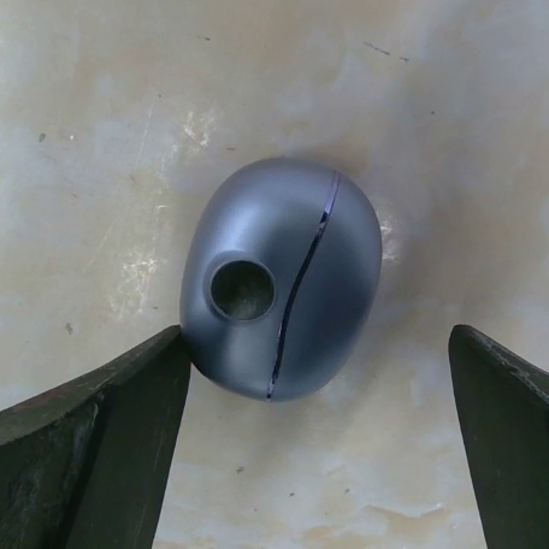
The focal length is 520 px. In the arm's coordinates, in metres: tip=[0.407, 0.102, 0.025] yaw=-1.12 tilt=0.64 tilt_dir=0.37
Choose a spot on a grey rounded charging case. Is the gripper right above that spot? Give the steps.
Grey rounded charging case: pixel (285, 254)
Where the gripper would land: (319, 335)
Gap right in the image ≈ -0.008 m
Gap up in the image ≈ 0.029 m
Image right, in the arm's axes = (cos(yaw), sin(yaw)) = (cos(-1.12), sin(-1.12)) = (0.436, -0.900)
Image up, in the arm's axes = (-sin(yaw), cos(yaw)) = (0.900, 0.436)
Move = gap right · image right + gap up · image up = -0.008 · (0.436, -0.900) + 0.029 · (0.900, 0.436) = (0.023, 0.020) m
New position = tip + move = (0.407, 0.102) + (0.023, 0.020) = (0.430, 0.122) m
Distance to move = √(0.023² + 0.020²) = 0.030 m
Lined up (within 0.02 m)? 0.030 ≥ 0.02, so no
